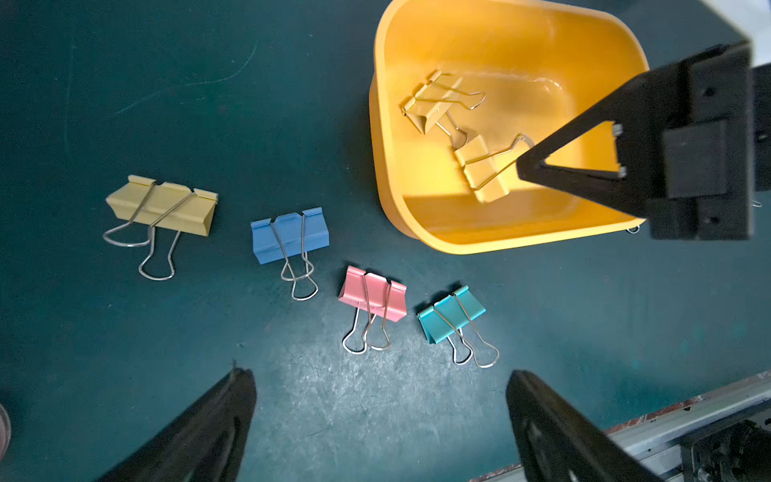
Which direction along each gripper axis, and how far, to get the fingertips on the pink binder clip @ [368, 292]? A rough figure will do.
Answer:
10 millimeters to the left; 42 millimeters down; 102 millimeters forward
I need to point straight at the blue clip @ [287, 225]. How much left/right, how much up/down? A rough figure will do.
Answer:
68 millimeters to the left; 5 millimeters up
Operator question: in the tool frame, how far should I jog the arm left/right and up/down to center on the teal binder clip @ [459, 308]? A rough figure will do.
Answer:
67 millimeters to the right; 71 millimeters down
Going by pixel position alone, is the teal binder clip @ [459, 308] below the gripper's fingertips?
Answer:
Nope
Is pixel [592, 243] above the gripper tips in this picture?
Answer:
Yep
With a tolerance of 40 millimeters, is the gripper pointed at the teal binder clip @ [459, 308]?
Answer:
Nope
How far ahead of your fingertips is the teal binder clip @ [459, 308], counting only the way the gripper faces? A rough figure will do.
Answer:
118 millimeters
